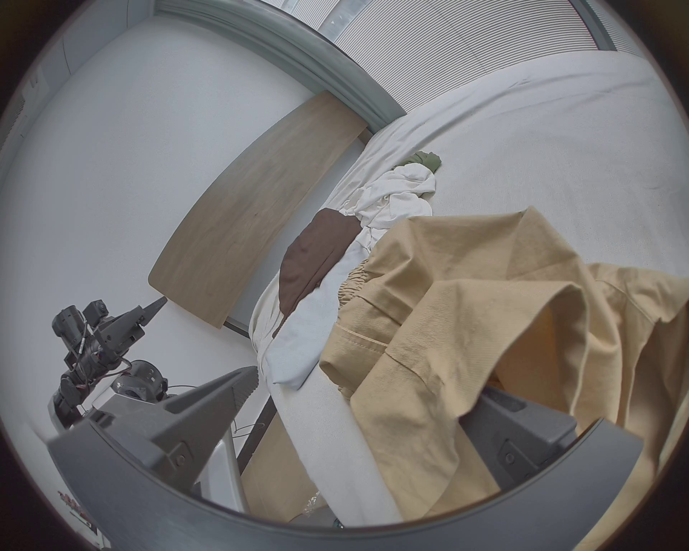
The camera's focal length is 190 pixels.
What's the distance from my viewpoint to the spot at x=477, y=270?
A. 7.5cm
B. 3.9cm
C. 27.6cm
D. 14.4cm
Answer: D
What's the distance from my viewpoint to the spot at x=267, y=116?
A. 150.6cm
B. 80.8cm
Answer: B
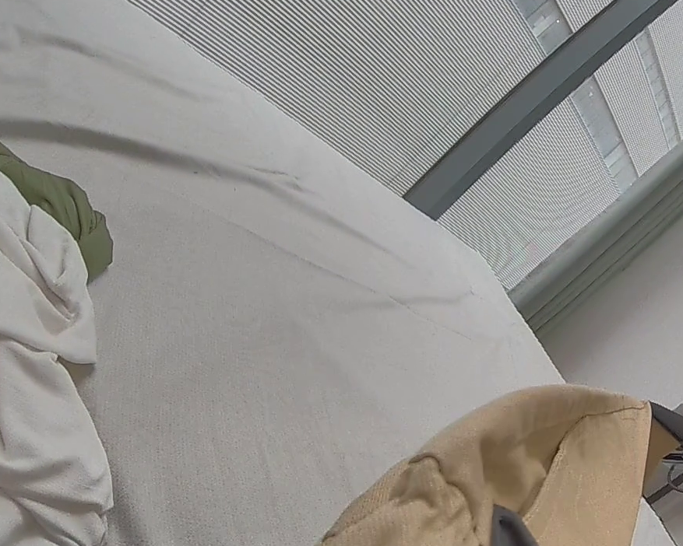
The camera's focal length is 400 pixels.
What's the distance from my viewpoint to the spot at x=342, y=216?
A. 771.4cm
B. 362.3cm
C. 79.9cm
D. 170.1cm
Answer: C
What's the distance from my viewpoint to the spot at x=644, y=72?
A. 31.1cm
B. 62.4cm
C. 124.9cm
Answer: C
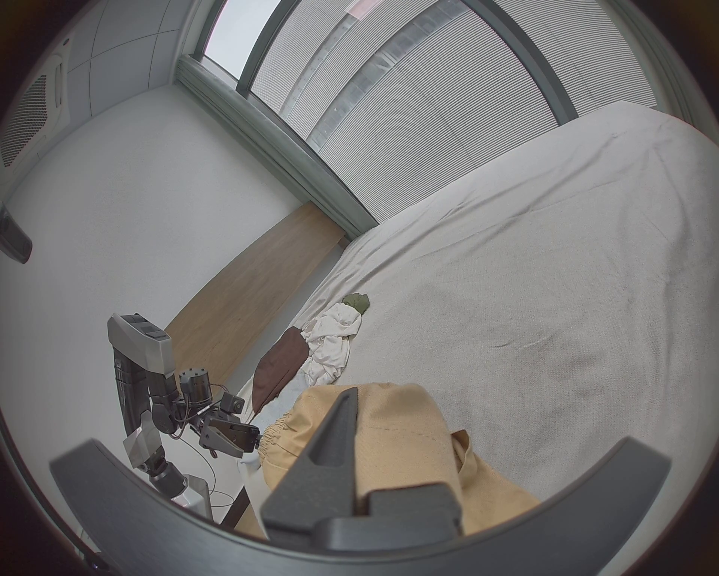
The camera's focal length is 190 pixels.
What's the distance from my viewpoint to the spot at x=286, y=404?
A. 45.3cm
B. 23.2cm
Answer: A
What's the distance from my viewpoint to the spot at x=488, y=128?
A. 22.8cm
B. 40.4cm
C. 12.8cm
D. 71.6cm
Answer: D
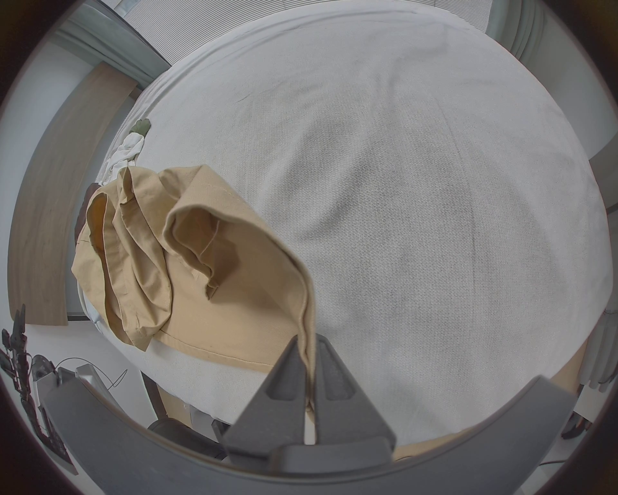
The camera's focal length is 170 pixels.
What's the distance from my viewpoint to the spot at x=444, y=244?
A. 10.6cm
B. 2.9cm
C. 5.6cm
Answer: A
What's the distance from my viewpoint to the spot at x=372, y=369?
A. 10.9cm
B. 18.2cm
C. 6.5cm
D. 3.9cm
Answer: A
